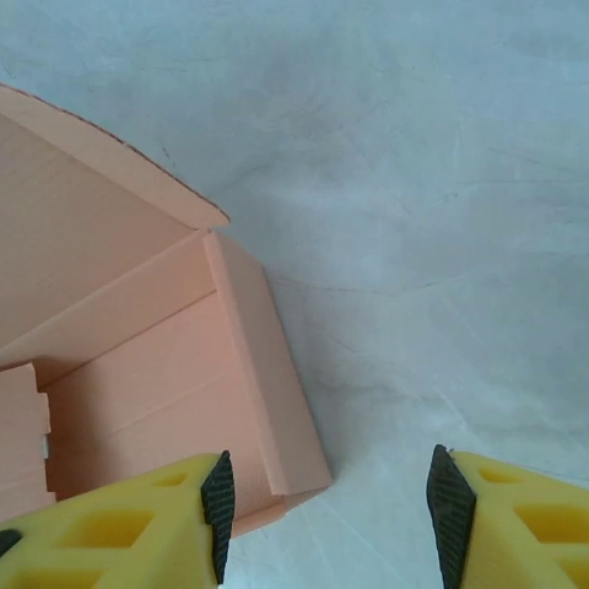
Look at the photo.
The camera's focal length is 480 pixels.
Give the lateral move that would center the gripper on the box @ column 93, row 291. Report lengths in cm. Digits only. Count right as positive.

-9.8

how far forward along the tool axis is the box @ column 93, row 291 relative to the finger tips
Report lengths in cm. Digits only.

11.3

